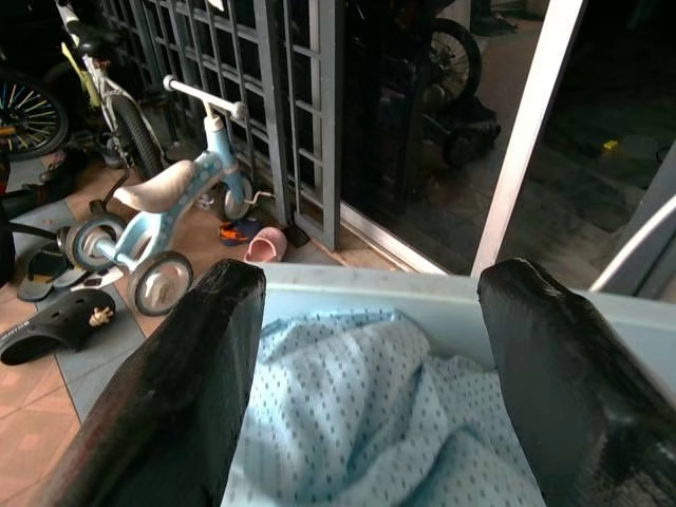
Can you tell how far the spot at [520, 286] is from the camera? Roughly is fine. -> The spot at [520, 286] lies at roughly 8 centimetres from the camera.
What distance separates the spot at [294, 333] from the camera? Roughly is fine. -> Along the camera's viewing axis, the spot at [294, 333] is 26 centimetres out.
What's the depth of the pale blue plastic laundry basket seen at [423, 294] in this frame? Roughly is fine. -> The pale blue plastic laundry basket seen at [423, 294] lies at roughly 29 centimetres from the camera.
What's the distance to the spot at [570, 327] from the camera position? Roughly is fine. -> The range from the camera to the spot at [570, 327] is 7 centimetres.
